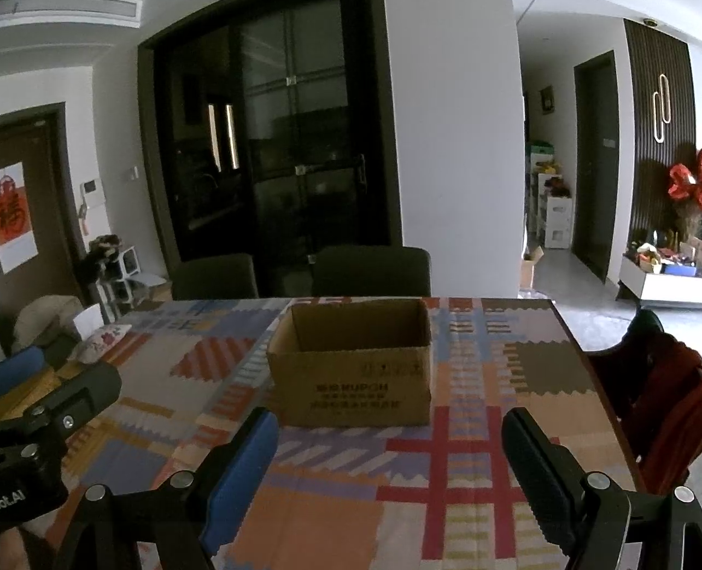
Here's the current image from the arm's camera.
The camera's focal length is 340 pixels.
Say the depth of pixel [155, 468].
The estimated depth of pixel [155, 468] from the camera is 0.44 meters.

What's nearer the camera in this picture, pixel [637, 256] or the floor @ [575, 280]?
Measured from the camera, the closer of pixel [637, 256] and the floor @ [575, 280] is pixel [637, 256].

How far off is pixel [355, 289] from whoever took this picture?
The estimated depth of pixel [355, 289] from the camera is 1.01 meters.

